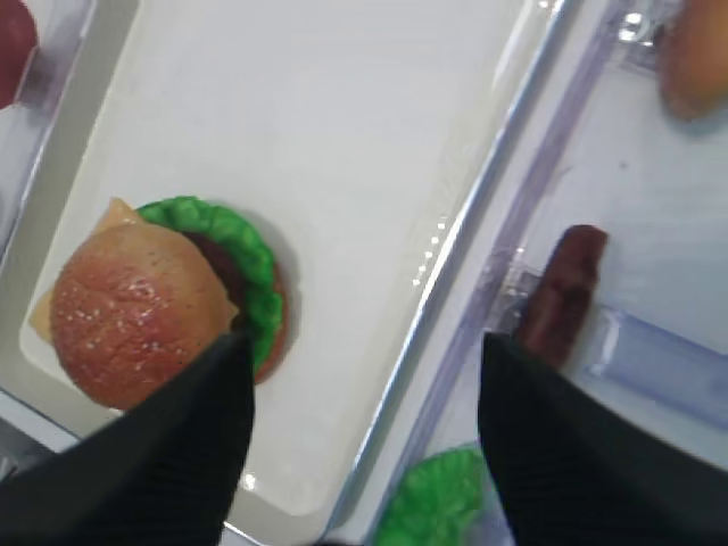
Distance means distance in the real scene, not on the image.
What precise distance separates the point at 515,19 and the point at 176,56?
19.9cm

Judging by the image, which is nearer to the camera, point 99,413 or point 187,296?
point 187,296

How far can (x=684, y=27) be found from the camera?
0.21 meters

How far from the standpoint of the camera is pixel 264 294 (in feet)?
1.00

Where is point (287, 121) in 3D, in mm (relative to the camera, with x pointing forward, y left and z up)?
(321, 46, 77)

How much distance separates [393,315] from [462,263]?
48 mm

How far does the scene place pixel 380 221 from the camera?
1.013ft

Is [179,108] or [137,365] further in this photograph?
[179,108]

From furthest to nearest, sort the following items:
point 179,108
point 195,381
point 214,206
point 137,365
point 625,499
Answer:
point 179,108 > point 214,206 > point 137,365 > point 195,381 > point 625,499

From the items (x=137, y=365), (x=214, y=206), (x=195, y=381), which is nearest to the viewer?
(x=195, y=381)

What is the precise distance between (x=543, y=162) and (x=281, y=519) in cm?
24.6

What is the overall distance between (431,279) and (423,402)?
6.9 cm

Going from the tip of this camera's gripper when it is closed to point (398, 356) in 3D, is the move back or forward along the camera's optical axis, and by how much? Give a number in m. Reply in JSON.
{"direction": "forward", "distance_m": 0.165}

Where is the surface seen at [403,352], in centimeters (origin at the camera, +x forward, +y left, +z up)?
(28.5, -1.8, -5.0)

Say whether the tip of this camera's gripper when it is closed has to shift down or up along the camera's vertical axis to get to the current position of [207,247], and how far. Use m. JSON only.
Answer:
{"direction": "up", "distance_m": 0.029}

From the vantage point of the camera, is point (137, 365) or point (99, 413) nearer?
point (137, 365)

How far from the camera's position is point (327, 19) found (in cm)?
31.4

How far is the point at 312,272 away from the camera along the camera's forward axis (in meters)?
0.32

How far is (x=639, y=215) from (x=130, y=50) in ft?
1.02

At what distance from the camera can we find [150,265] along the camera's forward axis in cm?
26.2

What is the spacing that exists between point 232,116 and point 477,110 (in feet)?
0.47

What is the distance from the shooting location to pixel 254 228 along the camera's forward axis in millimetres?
310

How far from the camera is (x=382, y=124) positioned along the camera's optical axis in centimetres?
30.7

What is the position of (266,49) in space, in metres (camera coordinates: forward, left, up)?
(0.323, 0.058, 0.119)

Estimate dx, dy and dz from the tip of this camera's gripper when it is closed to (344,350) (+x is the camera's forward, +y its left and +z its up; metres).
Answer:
(0.194, 0.013, -0.029)

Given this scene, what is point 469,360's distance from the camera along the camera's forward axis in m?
0.30

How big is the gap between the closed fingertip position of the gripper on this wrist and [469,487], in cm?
17.3
